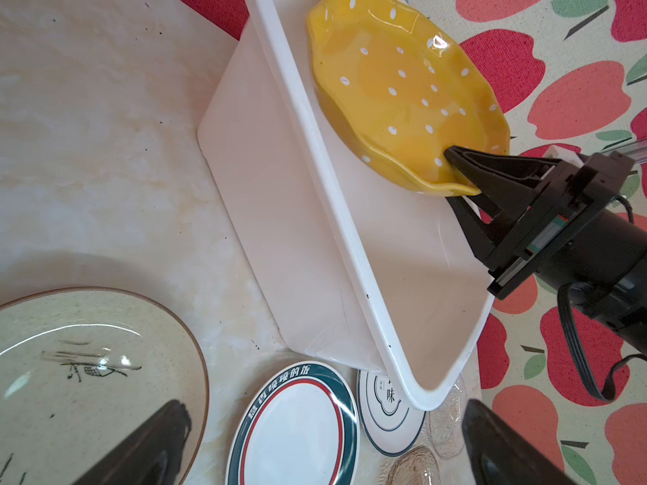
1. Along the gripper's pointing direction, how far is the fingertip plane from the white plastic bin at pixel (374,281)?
4.0 in or so.
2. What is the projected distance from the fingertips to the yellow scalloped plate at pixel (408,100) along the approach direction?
Around 8.1 in forward.
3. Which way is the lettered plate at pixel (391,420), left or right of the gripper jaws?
Right, that's it.
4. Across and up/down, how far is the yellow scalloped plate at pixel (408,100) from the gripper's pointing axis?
Shift 2.9 in right and 3.4 in up.
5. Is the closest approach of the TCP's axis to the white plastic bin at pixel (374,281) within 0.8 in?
no
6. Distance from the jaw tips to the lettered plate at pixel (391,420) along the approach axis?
Around 8.7 in to go.
